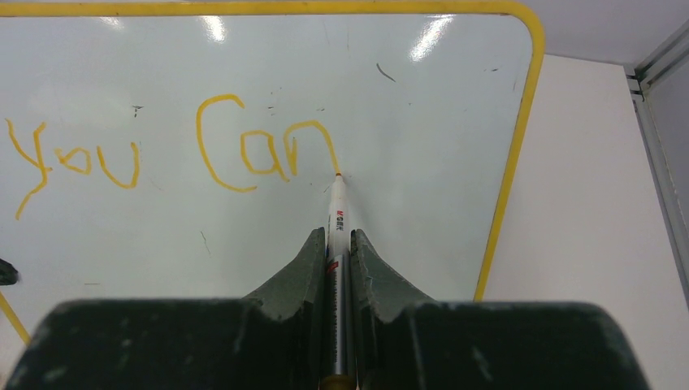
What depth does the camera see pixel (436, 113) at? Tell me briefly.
Looks like 18.8cm.
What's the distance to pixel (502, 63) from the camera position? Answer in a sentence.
The depth is 17.4cm.
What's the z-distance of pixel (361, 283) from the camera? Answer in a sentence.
I'd estimate 9.1cm.
